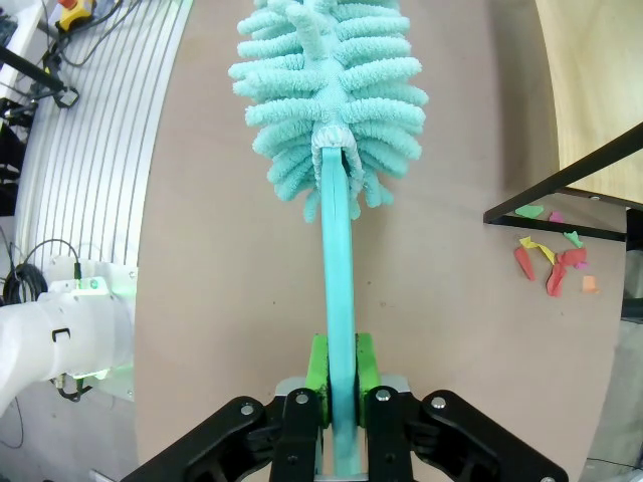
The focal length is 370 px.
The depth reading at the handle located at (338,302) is 11.9 cm.
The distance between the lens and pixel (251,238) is 40.0 cm.
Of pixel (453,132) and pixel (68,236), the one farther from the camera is pixel (68,236).
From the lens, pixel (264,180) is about 39.9 cm away.
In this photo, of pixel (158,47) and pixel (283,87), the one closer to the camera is pixel (283,87).
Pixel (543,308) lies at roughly 31.0 cm from the camera.
